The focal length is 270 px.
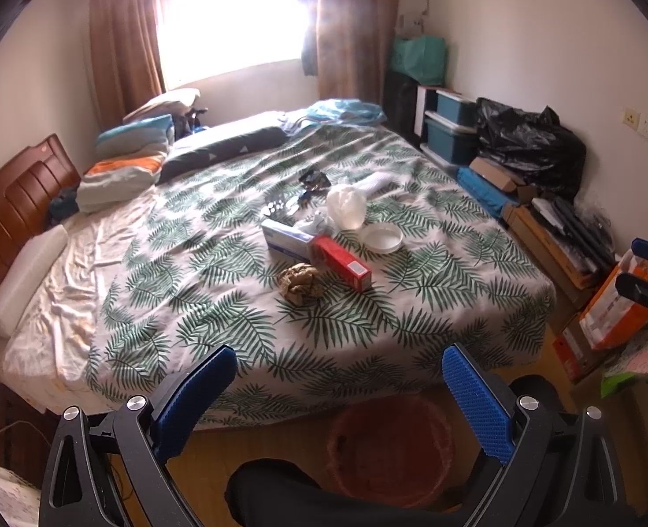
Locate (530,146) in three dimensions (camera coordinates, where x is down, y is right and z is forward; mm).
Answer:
(-586, 1001, 950)

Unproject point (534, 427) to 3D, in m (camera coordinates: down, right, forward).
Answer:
(0.047, 0.060, 0.049)

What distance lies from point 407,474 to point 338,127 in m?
1.220

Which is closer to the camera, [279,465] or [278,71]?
[279,465]

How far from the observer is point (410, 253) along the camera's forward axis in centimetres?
54.0

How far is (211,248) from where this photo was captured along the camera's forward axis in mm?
624

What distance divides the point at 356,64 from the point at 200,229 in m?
1.892

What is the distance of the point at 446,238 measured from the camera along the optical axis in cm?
55.6

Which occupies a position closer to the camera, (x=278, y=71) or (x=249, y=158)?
(x=249, y=158)

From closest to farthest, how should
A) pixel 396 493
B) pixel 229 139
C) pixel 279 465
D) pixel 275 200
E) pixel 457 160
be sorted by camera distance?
pixel 279 465 < pixel 396 493 < pixel 275 200 < pixel 229 139 < pixel 457 160

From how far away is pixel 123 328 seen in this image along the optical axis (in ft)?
1.528

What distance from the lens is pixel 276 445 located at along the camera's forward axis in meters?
0.741

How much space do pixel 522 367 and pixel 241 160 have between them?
4.681ft

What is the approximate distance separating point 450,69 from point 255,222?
6.442 ft

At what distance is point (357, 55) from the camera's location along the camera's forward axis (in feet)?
5.511

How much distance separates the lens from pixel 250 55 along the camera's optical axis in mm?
1688

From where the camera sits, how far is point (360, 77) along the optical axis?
181.8 centimetres

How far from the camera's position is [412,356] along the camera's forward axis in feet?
1.429

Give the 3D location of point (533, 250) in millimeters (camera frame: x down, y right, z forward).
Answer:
(-65, 877, 890)

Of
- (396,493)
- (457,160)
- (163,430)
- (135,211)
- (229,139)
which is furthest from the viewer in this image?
(457,160)

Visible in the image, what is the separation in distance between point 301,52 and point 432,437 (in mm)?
2421

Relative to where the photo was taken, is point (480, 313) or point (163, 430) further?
point (480, 313)

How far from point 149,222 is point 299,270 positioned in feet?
2.201
